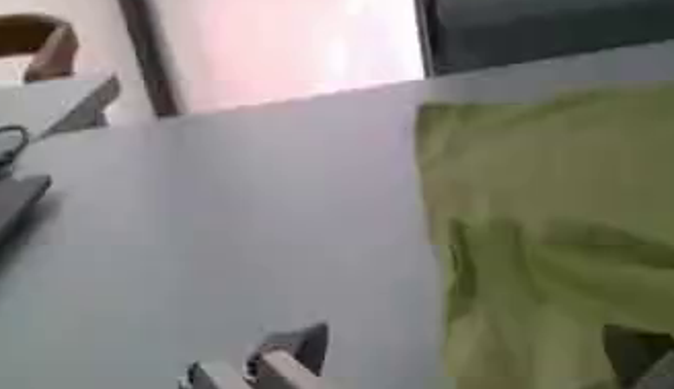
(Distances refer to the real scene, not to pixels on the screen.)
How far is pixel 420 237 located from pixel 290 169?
135 millimetres

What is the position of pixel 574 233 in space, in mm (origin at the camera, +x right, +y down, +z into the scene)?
(109, 18, 300)

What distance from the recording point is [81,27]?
69.84 inches

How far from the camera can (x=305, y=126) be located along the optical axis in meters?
0.510

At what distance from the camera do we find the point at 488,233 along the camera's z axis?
12.67 inches

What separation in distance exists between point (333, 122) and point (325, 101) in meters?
0.054

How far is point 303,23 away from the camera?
1.681 metres

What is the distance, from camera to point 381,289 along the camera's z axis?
0.998 feet

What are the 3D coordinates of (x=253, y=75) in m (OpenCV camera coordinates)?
(-0.207, -0.305, 1.763)

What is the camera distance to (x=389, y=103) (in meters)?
0.522

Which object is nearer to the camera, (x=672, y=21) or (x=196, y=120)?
(x=196, y=120)

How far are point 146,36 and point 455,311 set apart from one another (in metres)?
1.606

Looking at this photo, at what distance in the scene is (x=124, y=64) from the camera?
1.801 m

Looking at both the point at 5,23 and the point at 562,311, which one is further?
the point at 5,23

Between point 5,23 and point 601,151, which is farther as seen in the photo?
point 5,23

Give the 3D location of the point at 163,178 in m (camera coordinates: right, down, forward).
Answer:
(-0.115, -0.012, 0.476)

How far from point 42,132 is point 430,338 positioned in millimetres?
477

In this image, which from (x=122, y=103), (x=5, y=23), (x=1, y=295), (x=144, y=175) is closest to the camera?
(x=1, y=295)

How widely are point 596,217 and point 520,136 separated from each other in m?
0.112

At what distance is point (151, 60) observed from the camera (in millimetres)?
1764

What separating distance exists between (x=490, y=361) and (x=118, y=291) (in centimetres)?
19.5

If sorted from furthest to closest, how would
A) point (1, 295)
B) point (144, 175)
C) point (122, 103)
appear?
point (122, 103), point (144, 175), point (1, 295)

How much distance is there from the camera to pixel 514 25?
1369mm
